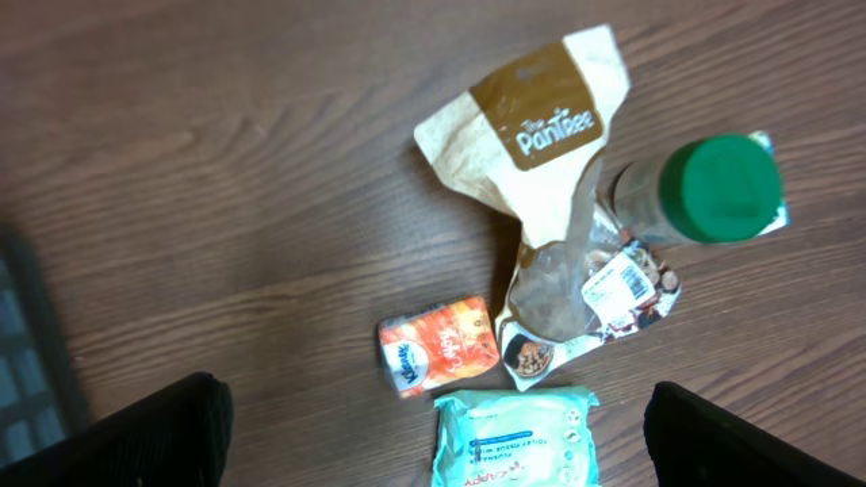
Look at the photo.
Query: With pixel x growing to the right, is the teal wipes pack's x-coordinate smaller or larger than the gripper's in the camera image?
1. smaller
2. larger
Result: 2
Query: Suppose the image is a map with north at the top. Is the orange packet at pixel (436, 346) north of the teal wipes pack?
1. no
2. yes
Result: 2
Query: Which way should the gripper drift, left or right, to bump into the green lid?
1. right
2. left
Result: 1
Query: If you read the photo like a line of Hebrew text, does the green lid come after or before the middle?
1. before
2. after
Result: 1
